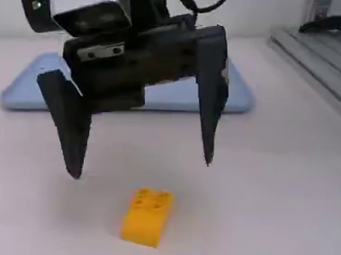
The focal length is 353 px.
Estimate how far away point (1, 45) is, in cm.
84.0
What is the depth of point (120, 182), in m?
0.365
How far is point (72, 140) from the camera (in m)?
0.256
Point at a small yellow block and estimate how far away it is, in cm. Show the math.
Location: (145, 216)
Opposite edges: (127, 209), (165, 223)
Size in the image = √((165 − 127)² + (223 − 209)²) = 40 px
Physical size ≈ 3.4 cm
Distance from the camera = focal length × physical size ÷ size in the image = 353 × 3.4 ÷ 40 = 30.0 cm
